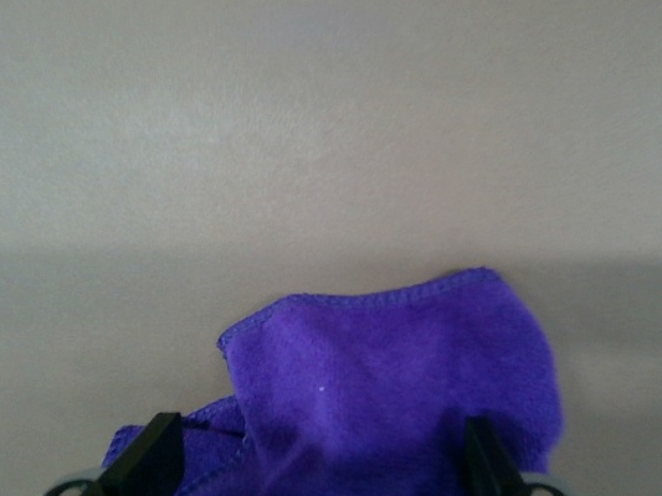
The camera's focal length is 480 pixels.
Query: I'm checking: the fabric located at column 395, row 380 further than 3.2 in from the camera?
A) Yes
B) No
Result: A
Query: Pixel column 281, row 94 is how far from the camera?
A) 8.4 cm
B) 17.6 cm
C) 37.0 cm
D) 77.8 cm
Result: B
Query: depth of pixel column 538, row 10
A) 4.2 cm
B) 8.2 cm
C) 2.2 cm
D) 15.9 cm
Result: D
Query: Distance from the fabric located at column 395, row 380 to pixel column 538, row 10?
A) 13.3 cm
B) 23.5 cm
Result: A
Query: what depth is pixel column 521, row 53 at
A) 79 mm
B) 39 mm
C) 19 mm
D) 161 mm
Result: D
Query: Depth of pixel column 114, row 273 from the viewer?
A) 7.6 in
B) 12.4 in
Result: A
